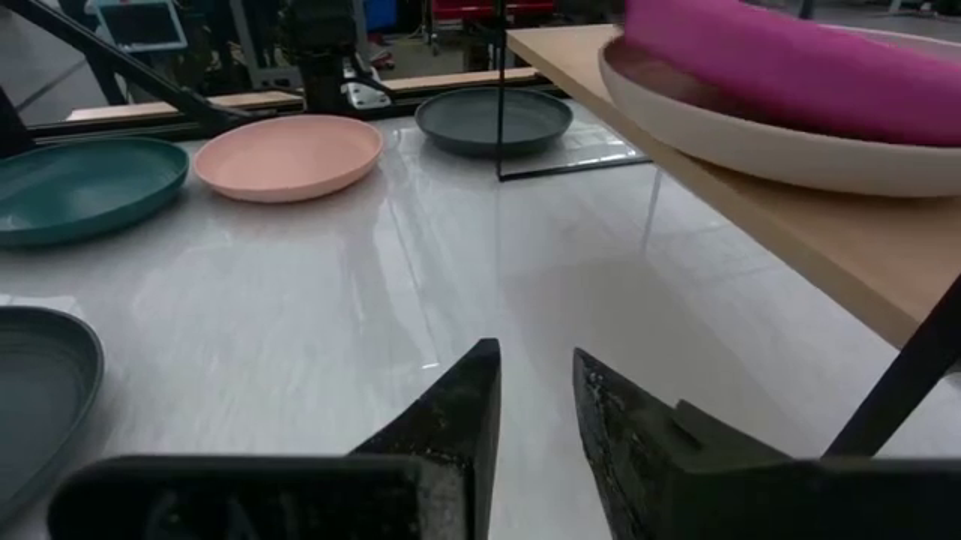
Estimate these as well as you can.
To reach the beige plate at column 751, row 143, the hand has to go right.
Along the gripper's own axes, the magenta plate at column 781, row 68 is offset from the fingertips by 9.6 centimetres right, 6.4 centimetres up and 8.9 centimetres forward.
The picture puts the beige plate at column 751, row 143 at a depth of 16.1 centimetres.
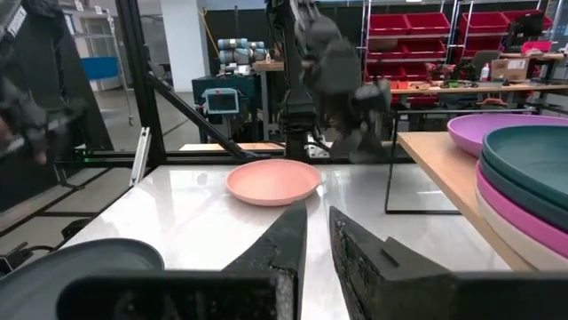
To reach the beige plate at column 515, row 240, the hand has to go right.
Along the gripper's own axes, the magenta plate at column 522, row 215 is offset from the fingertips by 12.4 centimetres right, 2.9 centimetres down and 4.3 centimetres forward.
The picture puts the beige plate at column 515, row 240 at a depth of 16.8 centimetres.
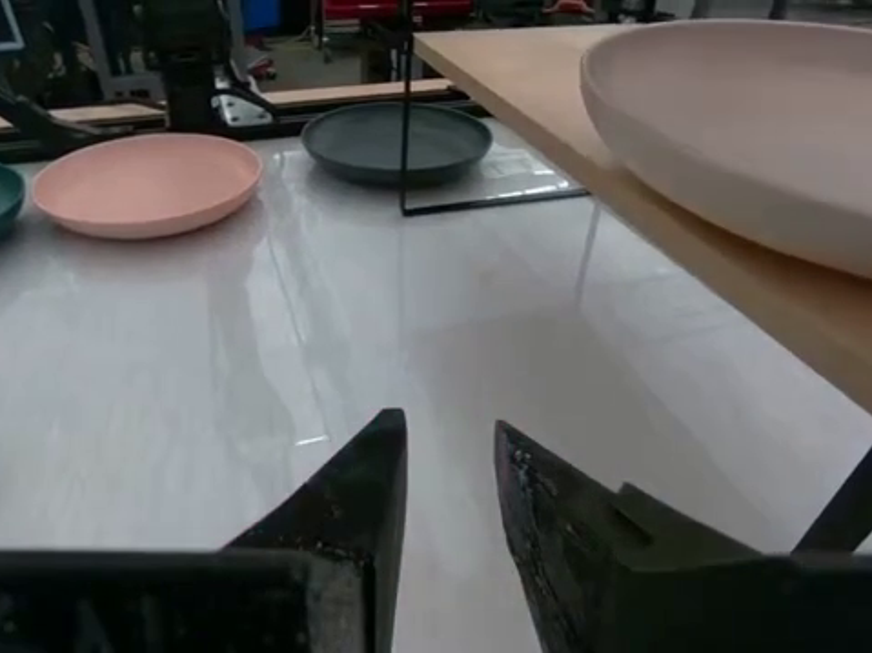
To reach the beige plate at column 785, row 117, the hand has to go right.
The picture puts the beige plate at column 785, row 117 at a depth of 25.8 centimetres.
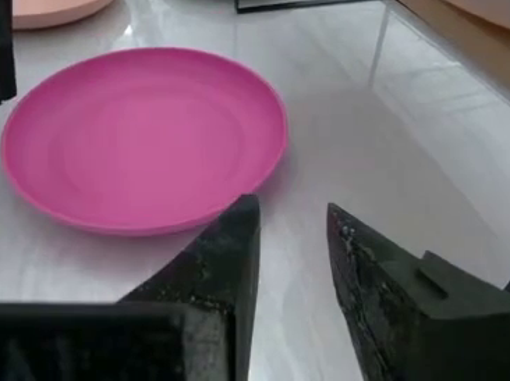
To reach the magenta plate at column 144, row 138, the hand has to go left.
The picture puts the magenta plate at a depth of 33.9 centimetres.
